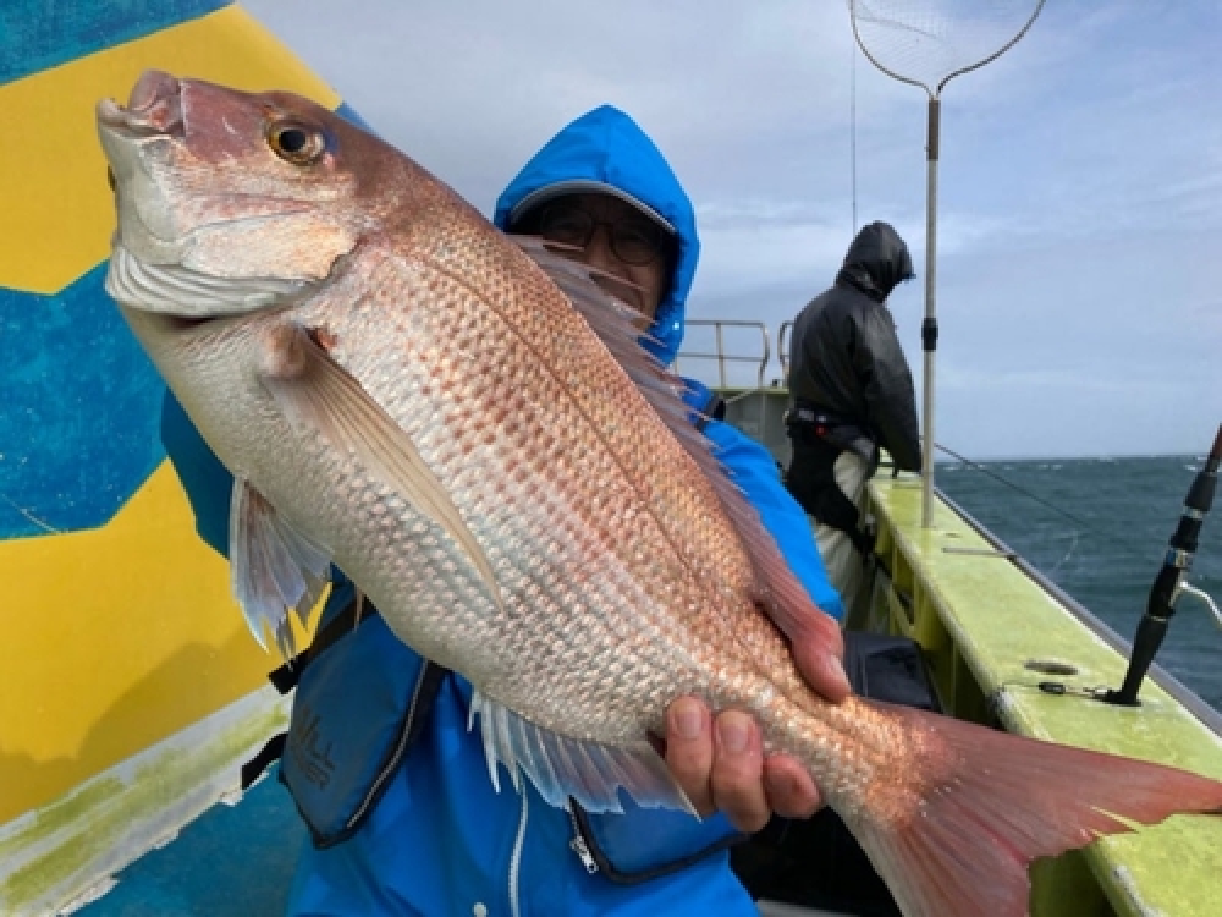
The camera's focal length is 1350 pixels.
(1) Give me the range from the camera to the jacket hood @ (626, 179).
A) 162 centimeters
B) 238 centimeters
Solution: A)
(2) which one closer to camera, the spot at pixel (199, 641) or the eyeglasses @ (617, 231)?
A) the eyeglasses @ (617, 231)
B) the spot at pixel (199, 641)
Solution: A)
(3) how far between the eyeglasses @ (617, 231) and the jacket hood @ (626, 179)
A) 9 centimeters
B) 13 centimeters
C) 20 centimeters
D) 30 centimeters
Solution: A)
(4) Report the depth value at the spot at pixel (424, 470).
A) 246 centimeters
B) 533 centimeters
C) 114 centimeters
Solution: C)
